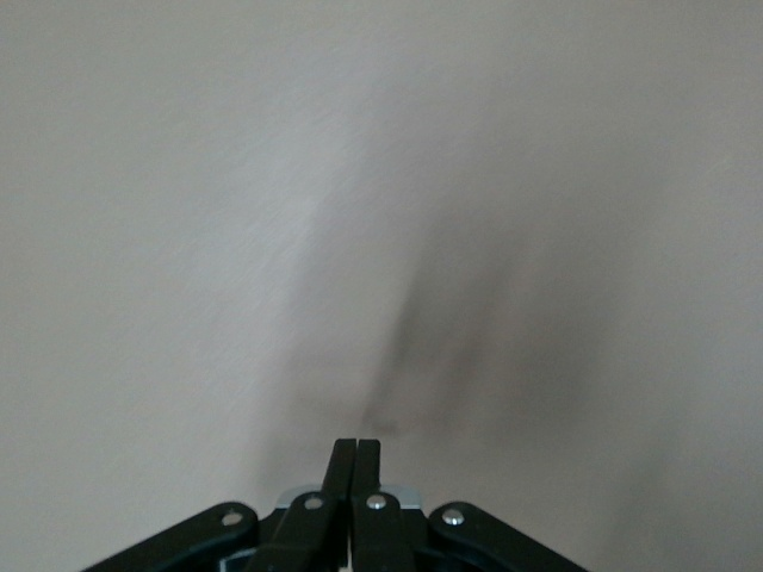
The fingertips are 16 millimeters off the tabletop.
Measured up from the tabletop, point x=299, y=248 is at 0 millimeters.
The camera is 175 millimeters above the tabletop.
